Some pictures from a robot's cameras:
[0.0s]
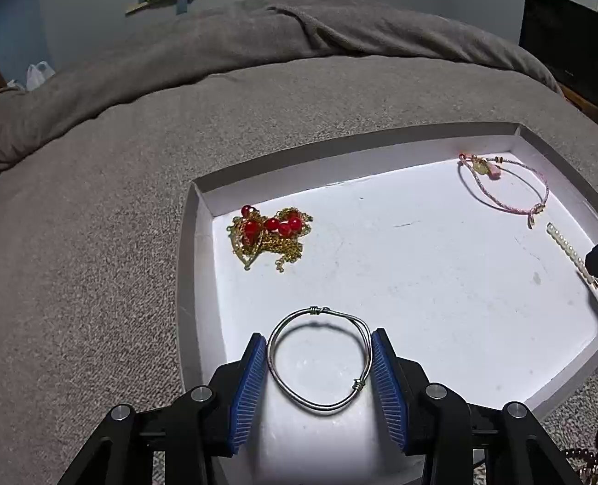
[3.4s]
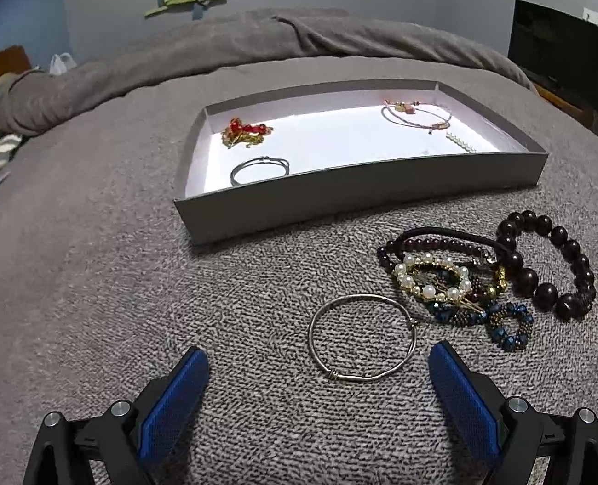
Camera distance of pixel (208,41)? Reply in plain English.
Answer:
Depth: 55.6 cm.
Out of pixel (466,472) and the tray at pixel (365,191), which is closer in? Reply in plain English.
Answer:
Pixel (466,472) is nearer the lens.
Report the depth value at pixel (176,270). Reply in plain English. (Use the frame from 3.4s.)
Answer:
The camera is 15.9 cm from pixel (176,270).
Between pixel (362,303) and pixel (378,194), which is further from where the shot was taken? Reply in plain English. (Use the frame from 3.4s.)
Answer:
I'd go with pixel (378,194).
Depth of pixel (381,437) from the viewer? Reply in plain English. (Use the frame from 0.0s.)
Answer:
Approximately 9.6 cm.
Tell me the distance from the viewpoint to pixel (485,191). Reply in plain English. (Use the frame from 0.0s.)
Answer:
Around 18.2 cm.
